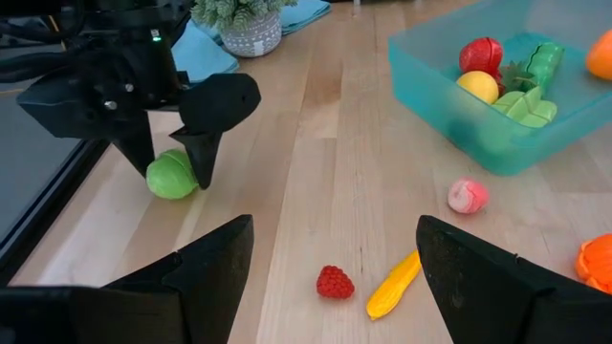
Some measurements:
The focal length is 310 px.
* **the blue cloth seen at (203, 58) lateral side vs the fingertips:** left
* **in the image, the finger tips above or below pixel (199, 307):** above
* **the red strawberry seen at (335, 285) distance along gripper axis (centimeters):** 8
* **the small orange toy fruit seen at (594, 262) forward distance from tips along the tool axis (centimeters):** 8
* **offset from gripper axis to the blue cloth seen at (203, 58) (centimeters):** 17 to the left; 6 up
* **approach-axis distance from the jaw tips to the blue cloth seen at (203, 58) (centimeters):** 40
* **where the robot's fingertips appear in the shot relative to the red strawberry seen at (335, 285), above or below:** above
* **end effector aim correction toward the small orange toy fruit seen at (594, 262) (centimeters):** 18 to the right; 7 down
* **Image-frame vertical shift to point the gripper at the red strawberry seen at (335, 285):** down
